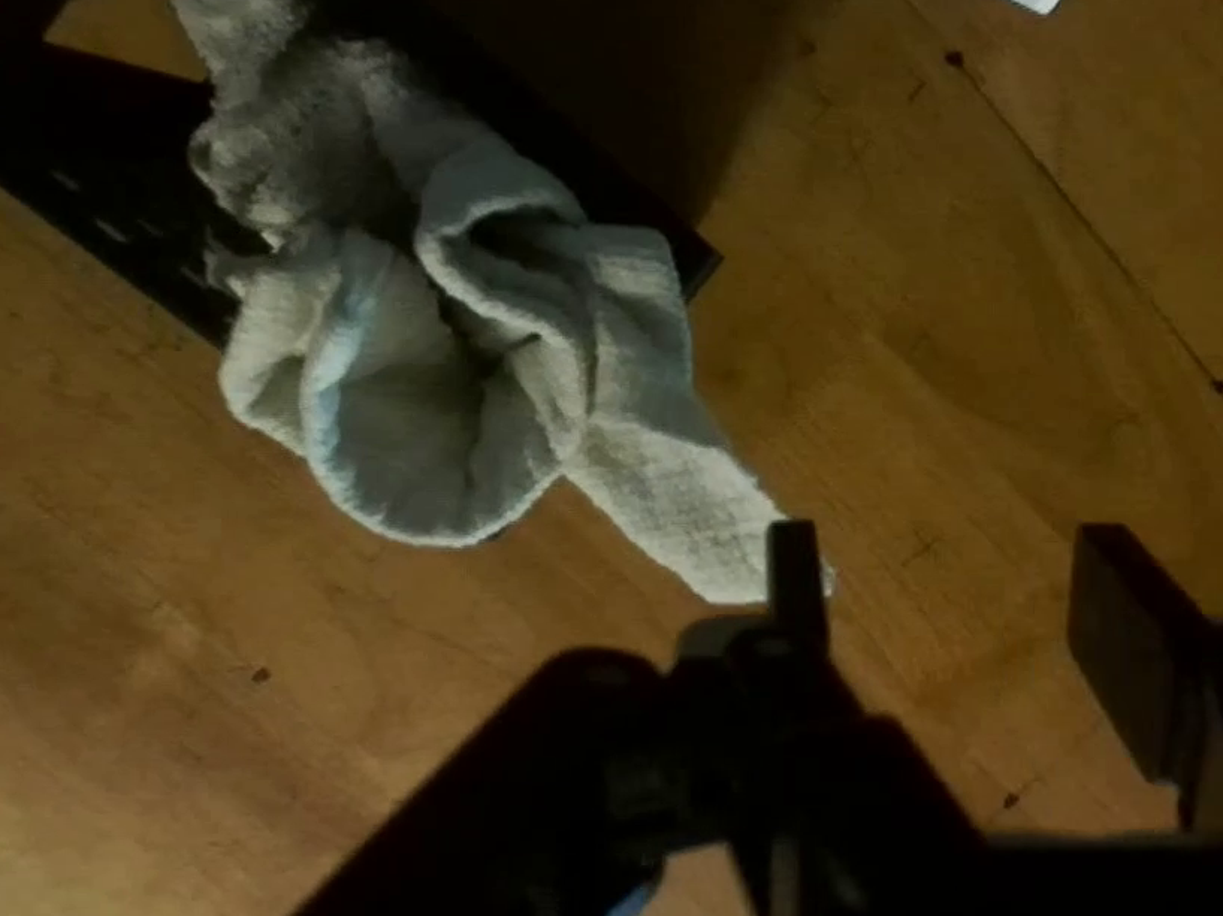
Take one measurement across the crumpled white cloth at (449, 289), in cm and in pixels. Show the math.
Real size ≈ 7.1 cm
Opposite edges: (315, 477), (540, 164)
Apparent size = √((540 − 315)² + (477 − 164)²) = 385 px
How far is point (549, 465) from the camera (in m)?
0.210
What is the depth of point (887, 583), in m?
0.385
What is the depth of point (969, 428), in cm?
37.5
